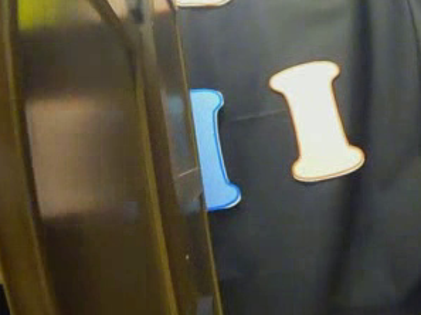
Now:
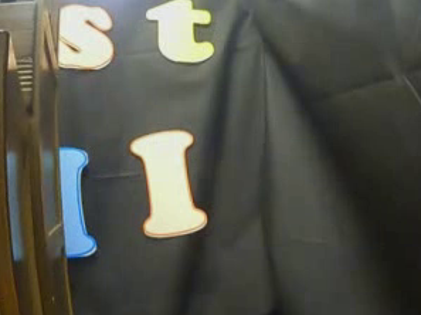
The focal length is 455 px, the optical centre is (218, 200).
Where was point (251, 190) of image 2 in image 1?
[409, 123]
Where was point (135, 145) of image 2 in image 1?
[274, 80]
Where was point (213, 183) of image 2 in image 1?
[366, 117]
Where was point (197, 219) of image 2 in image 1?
[353, 157]
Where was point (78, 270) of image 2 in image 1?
[221, 224]
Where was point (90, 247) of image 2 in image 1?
[233, 198]
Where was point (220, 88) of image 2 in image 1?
[359, 15]
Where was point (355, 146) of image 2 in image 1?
out of view
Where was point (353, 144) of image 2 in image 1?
out of view
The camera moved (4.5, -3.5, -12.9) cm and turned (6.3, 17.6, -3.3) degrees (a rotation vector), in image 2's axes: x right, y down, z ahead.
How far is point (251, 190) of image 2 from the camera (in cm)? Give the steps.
Match in image 1: (409, 123)
Lens distortion: too large to triangulate
Depth by eye ≈ 128.0 cm
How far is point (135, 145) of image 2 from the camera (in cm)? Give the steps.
Match in image 1: (274, 80)
Lens distortion: too large to triangulate
Depth by eye ≈ 122.2 cm
